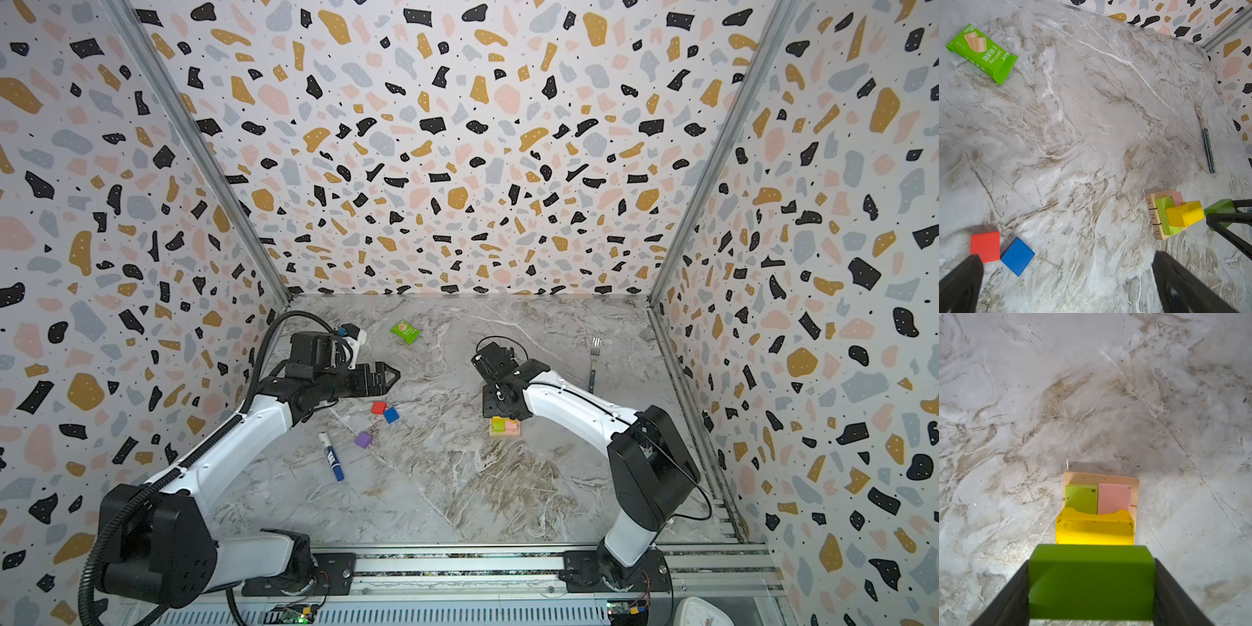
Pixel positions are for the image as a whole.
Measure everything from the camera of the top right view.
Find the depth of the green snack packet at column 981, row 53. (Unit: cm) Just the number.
23.9

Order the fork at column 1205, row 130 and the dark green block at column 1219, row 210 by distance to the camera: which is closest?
dark green block

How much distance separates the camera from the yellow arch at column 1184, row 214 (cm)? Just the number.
30.9

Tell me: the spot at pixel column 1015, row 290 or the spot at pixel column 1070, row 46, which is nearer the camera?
spot at pixel column 1015, row 290

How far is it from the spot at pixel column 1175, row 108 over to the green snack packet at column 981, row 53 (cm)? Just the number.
44.9

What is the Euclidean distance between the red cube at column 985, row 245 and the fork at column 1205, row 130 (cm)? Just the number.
56.9

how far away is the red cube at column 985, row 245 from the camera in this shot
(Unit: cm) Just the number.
18.0

